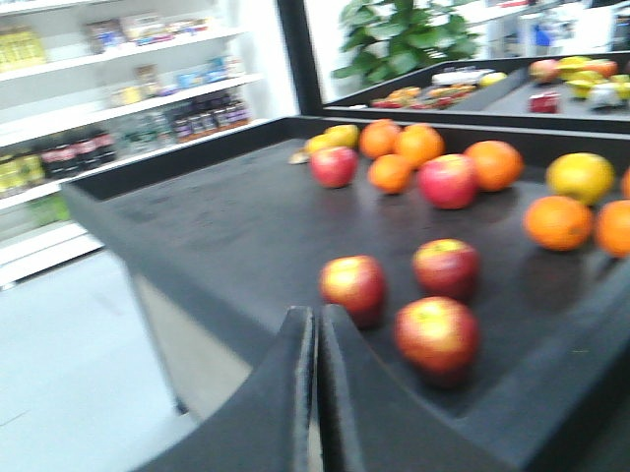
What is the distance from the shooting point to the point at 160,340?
1.31m

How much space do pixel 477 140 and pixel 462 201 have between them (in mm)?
283

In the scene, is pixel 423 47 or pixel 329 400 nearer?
pixel 329 400

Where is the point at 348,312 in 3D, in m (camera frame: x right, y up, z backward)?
(0.041, -0.102, -0.551)

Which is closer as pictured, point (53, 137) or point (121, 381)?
point (121, 381)

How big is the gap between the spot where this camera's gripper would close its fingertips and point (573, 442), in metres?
0.33

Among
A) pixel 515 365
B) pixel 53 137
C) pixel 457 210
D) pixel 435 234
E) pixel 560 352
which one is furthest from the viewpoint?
pixel 53 137

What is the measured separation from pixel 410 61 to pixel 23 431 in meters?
2.40

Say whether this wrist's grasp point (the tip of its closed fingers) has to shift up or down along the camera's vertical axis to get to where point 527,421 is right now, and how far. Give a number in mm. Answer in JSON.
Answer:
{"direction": "down", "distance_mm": 109}

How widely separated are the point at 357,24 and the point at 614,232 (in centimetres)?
250.8

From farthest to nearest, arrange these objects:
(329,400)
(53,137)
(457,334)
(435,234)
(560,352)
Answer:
(53,137) → (435,234) → (457,334) → (560,352) → (329,400)

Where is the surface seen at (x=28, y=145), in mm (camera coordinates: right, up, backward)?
(-1590, 431, -2751)

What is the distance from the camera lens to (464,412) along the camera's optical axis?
442 millimetres

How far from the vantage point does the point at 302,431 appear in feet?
0.23

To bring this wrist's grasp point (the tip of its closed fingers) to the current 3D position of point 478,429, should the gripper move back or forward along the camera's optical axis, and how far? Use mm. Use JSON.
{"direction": "forward", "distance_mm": 223}

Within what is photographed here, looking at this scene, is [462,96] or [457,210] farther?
[462,96]

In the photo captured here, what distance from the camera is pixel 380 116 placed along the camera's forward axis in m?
1.39

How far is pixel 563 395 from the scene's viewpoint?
35.8 centimetres

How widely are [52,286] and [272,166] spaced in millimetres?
1764

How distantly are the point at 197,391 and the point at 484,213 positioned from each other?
80.2cm

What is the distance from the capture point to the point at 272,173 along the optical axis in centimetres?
124.9

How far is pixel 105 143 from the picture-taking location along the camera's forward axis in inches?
114.29

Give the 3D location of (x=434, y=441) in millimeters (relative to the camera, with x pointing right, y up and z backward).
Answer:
(16, -30, -66)

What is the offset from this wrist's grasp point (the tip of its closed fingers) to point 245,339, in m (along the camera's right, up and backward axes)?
(-0.077, -0.105, -0.439)

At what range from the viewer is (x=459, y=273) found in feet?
1.81

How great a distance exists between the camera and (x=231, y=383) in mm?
935

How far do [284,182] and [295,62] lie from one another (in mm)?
509
